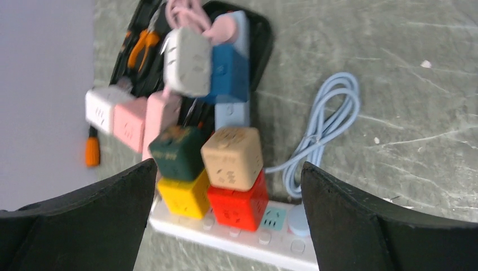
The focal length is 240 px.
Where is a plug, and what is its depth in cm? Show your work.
Pixel: (231, 152)
Endpoints: (230, 128), (233, 189)
Size in pixels = √((233 − 230)² + (189 − 128)²) = 61 px
Physical size ≈ 7.6 cm
Distance from the camera = focal length × physical size / size in pixels = 240 × 7.6 / 61 = 29.9 cm
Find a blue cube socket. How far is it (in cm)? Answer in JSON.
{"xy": [229, 76], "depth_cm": 27.8}
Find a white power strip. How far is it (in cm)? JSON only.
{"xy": [271, 245], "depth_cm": 29.7}
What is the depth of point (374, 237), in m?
0.068
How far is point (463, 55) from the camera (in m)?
0.278
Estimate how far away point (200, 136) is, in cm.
33.5
